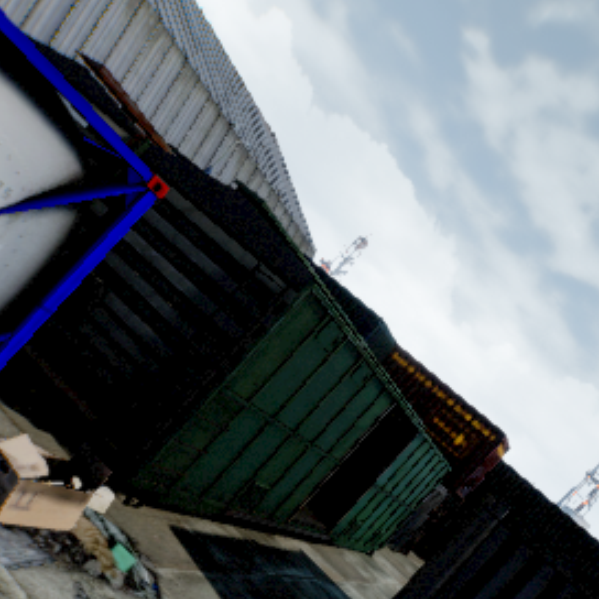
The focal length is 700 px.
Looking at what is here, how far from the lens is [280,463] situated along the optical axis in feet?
36.0

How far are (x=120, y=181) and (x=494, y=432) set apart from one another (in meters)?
21.1

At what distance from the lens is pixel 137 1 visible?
40.0 metres

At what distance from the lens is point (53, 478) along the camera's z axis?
21.9ft

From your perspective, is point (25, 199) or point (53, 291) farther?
point (53, 291)

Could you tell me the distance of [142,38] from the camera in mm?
40935

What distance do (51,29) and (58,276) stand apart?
3329cm

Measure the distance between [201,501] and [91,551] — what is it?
315 cm

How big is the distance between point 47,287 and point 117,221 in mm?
844

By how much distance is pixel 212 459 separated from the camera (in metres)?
9.35

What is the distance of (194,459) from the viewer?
29.5 ft

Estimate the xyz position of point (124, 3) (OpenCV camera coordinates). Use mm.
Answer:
(-8092, -13757, 39378)

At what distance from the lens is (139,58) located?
4124cm

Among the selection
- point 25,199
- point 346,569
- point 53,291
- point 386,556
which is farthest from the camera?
point 386,556

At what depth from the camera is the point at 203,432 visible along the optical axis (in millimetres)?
8811

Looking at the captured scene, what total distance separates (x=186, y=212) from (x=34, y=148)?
12.0 feet

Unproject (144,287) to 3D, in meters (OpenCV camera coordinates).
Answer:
(-1.86, -0.05, 9.26)

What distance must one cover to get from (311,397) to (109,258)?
129 inches

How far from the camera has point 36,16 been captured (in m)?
35.9

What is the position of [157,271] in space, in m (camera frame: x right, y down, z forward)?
(-1.71, -0.24, 9.38)

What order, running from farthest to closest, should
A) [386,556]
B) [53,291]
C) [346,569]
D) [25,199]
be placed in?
[386,556], [346,569], [53,291], [25,199]

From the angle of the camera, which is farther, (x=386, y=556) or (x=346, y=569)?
(x=386, y=556)
